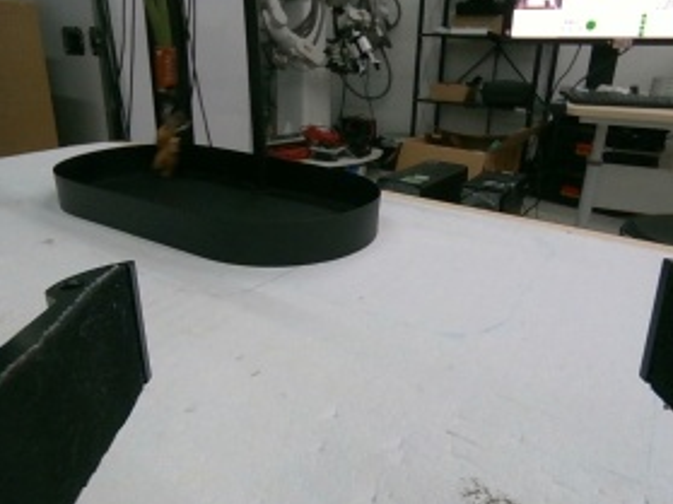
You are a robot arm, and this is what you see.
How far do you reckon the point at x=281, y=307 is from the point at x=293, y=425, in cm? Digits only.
9
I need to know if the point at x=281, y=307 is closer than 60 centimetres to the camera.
yes
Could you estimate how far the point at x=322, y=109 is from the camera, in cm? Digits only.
320
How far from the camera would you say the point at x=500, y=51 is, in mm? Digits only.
3090
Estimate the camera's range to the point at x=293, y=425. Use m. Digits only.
0.20
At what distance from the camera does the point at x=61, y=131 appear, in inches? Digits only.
87
